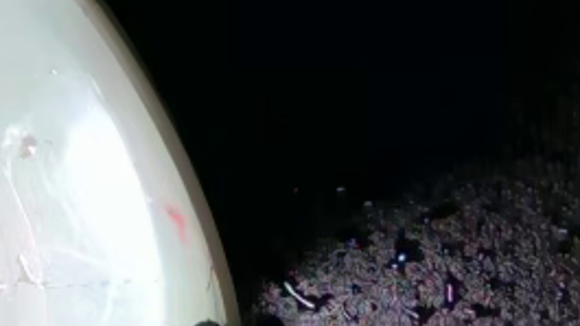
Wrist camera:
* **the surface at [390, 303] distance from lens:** 112mm
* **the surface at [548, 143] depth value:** 98mm
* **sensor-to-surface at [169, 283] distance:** 112mm
